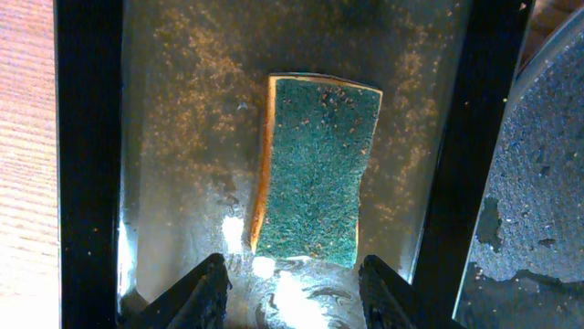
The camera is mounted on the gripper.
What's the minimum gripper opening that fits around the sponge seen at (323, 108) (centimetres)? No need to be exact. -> 5 centimetres
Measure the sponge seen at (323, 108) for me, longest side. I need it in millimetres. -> 85 millimetres
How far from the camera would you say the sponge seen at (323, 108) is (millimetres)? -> 133 millimetres
